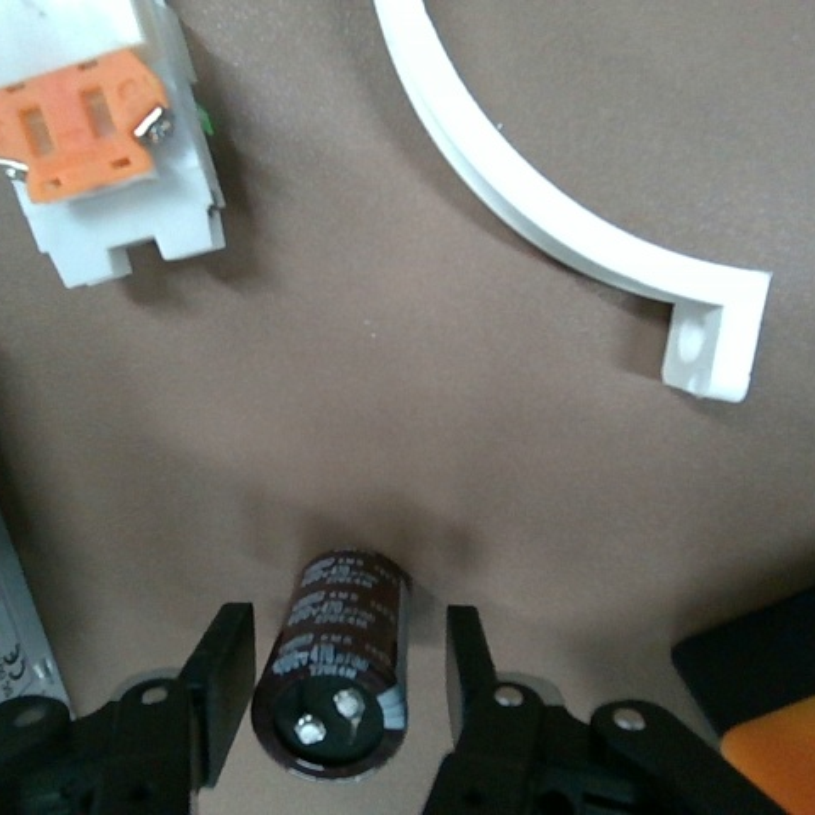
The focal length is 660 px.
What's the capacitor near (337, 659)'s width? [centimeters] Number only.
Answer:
2.7
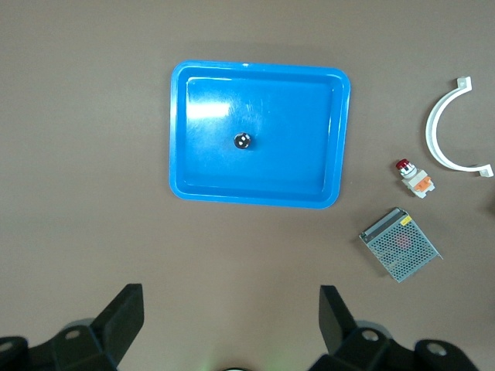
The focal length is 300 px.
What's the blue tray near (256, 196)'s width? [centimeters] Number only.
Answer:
33.5
